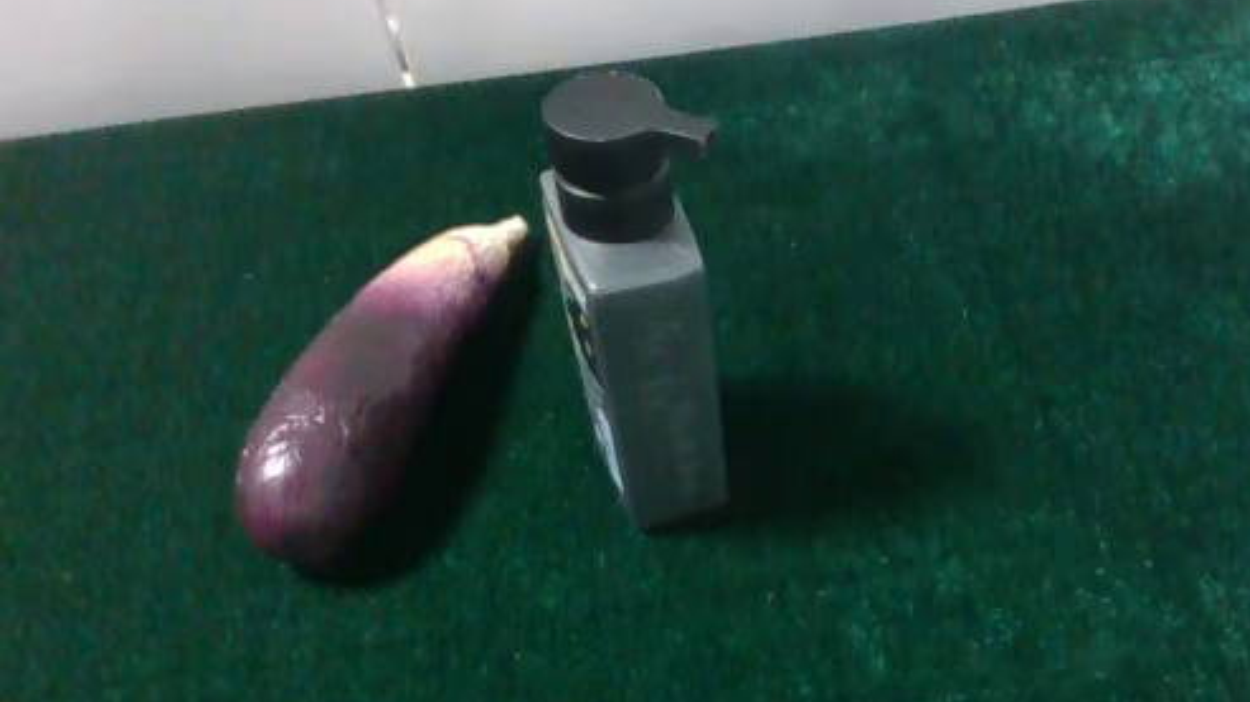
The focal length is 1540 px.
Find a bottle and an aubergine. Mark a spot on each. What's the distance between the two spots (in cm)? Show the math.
Bottle: at (622, 242), depth ≈ 42.7 cm
Aubergine: at (323, 457), depth ≈ 46.6 cm
Difference in the image plane ≈ 11.1 cm
Depth difference = 46.6 − 42.7 = 3.9 cm
Straight-line distance = √(difference in the image plane² + depth difference²) = √(11.1² + 3.9²) = 11.8 cm
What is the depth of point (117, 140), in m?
0.62
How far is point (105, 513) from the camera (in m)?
0.50
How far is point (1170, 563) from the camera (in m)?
0.48
